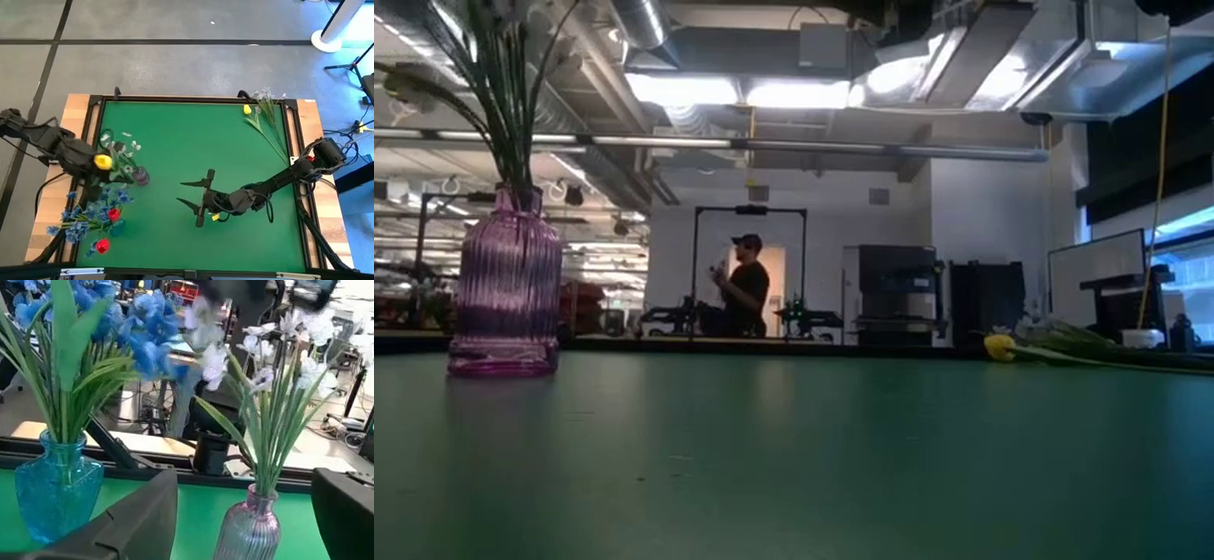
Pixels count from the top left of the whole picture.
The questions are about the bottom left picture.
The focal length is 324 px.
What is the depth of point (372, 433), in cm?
346.8
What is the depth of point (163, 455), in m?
0.585
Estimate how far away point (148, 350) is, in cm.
24.6
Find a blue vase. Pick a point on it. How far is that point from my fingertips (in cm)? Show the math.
Where the fingertips would meet: pixel (240, 486), depth ≈ 10.9 cm
Blue vase: pixel (58, 493), depth ≈ 32.3 cm
Ahead = object depth - fingertip depth = 32.3 - 10.9 = 21.4 cm
Right of the fingertips ≈ -16.3 cm
Down from the fingertips ≈ 4.4 cm
Distance = sqrt(ahead^2 + right^2 + down^2) = sqrt(21.4^2 + (-16.3)^2 + 4.4^2) = 27.3 cm
